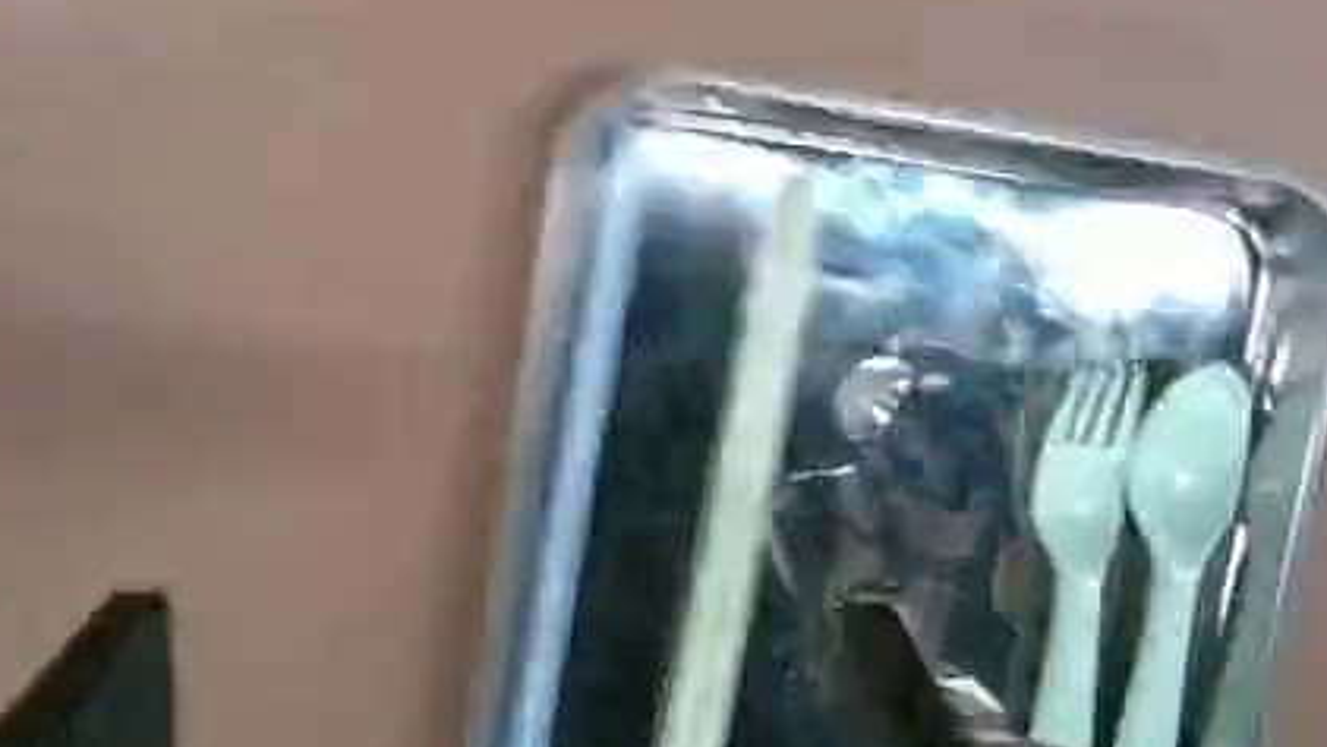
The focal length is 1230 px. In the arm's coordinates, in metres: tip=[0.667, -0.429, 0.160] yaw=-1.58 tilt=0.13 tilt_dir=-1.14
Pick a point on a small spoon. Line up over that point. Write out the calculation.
Small spoon: pixel (1186, 486)
Where the gripper would land: (483, 375)
Error right in the picture: about 0.186 m
Error up in the picture: about -0.032 m
Picture right, in the arm's axes = (cos(yaw), sin(yaw)) = (cos(-1.58), sin(-1.58)) = (-0.009, -1.000)
Picture up, in the arm's axes = (-sin(yaw), cos(yaw)) = (1.000, -0.009)
Move = error right * picture right + error up * picture up = 0.186 * (-0.009, -1.000) + (-0.032) * (1.000, -0.009) = (-0.034, -0.186) m
Goal = tip + move = (0.667, -0.429) + (-0.034, -0.186) = (0.633, -0.615) m
Length of the move = sqrt((-0.034)^2 + (-0.186)^2) = 0.189 m
Already lined up (within 0.02 m)? 0.189 >= 0.02, so no
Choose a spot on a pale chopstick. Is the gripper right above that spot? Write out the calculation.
Pale chopstick: pixel (720, 527)
Where the gripper would land: (483, 375)
Error right in the picture: about 0.060 m
Error up in the picture: about -0.040 m
Picture right, in the arm's axes = (cos(yaw), sin(yaw)) = (cos(-1.58), sin(-1.58)) = (-0.009, -1.000)
Picture up, in the arm's axes = (-sin(yaw), cos(yaw)) = (1.000, -0.009)
Move = error right * picture right + error up * picture up = 0.060 * (-0.009, -1.000) + (-0.040) * (1.000, -0.009) = (-0.041, -0.060) m
Goal = tip + move = (0.667, -0.429) + (-0.041, -0.060) = (0.626, -0.489) m
Length of the move = sqrt((-0.041)^2 + (-0.060)^2) = 0.073 m
Lined up (within 0.02 m)? 0.073 >= 0.02, so no
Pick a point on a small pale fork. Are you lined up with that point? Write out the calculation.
Small pale fork: pixel (1076, 509)
Where the gripper would land: (483, 375)
Error right in the picture: about 0.158 m
Error up in the picture: about -0.040 m
Picture right, in the arm's axes = (cos(yaw), sin(yaw)) = (cos(-1.58), sin(-1.58)) = (-0.009, -1.000)
Picture up, in the arm's axes = (-sin(yaw), cos(yaw)) = (1.000, -0.009)
Move = error right * picture right + error up * picture up = 0.158 * (-0.009, -1.000) + (-0.040) * (1.000, -0.009) = (-0.041, -0.158) m
Goal = tip + move = (0.667, -0.429) + (-0.041, -0.158) = (0.626, -0.587) m
Length of the move = sqrt((-0.041)^2 + (-0.158)^2) = 0.163 m
Lined up (within 0.02 m)? 0.163 >= 0.02, so no
